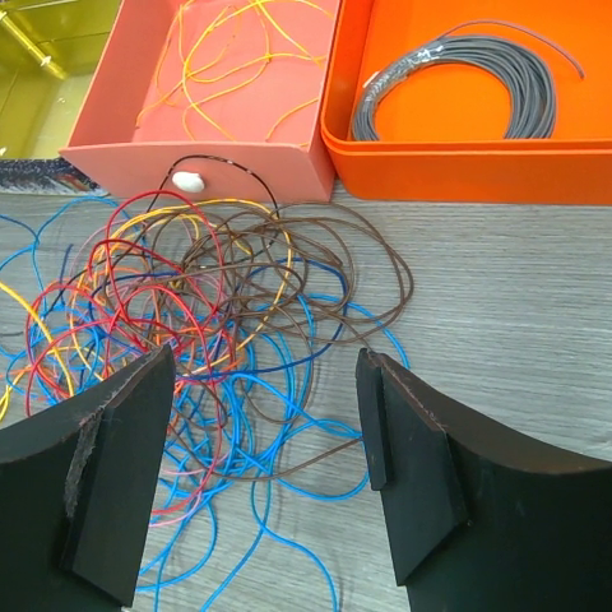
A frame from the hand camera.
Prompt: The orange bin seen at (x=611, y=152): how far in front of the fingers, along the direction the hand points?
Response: ~4.8 inches

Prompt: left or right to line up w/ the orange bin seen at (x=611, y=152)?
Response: Right

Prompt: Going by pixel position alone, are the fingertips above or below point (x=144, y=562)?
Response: Above

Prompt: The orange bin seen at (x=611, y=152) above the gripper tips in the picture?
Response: Yes

